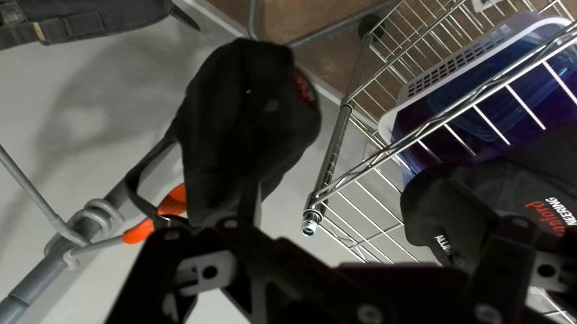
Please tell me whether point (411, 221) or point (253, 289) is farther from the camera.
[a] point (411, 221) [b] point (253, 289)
[a]
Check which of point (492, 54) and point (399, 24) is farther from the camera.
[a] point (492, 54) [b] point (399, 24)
[b]
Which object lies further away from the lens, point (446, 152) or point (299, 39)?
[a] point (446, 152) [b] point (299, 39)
[b]
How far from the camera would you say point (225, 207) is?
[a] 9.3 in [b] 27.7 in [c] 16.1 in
[a]
